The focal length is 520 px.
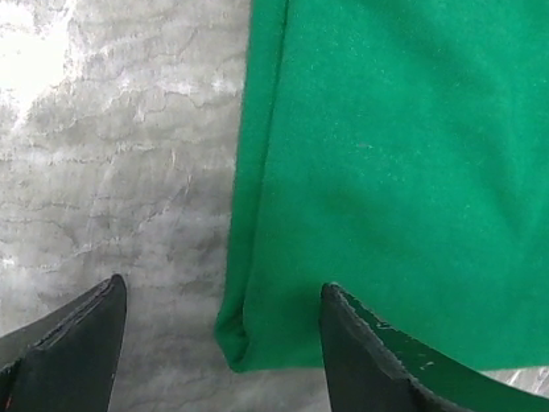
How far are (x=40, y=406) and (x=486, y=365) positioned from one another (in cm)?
16.7

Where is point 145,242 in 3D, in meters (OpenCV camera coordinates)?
(-0.038, 0.011, 0.151)

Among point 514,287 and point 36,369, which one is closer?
point 36,369

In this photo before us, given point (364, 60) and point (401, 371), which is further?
point (364, 60)

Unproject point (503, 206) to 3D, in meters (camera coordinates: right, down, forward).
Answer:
(0.082, 0.000, 0.191)

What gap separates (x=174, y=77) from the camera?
0.150 m

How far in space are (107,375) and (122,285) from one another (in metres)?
0.027

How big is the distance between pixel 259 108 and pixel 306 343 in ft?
0.254

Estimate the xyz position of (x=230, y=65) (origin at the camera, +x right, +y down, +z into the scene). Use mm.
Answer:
(-13, -42, 156)

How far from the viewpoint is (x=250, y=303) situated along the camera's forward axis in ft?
0.534

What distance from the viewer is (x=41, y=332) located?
0.099 metres

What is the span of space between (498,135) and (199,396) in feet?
0.441

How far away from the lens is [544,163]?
7.75 inches

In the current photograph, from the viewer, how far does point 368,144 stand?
0.556ft

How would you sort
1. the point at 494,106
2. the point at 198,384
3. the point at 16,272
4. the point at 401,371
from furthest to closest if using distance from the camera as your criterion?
the point at 494,106 > the point at 198,384 > the point at 16,272 > the point at 401,371

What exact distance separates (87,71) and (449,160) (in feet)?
0.394

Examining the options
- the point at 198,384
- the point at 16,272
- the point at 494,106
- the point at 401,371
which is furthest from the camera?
the point at 494,106

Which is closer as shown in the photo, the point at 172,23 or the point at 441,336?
the point at 172,23

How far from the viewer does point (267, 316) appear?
165 millimetres

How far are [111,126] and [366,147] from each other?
0.079m

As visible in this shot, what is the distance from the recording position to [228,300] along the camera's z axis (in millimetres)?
162

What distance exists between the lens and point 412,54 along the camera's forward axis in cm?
16.9

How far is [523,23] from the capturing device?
0.617ft
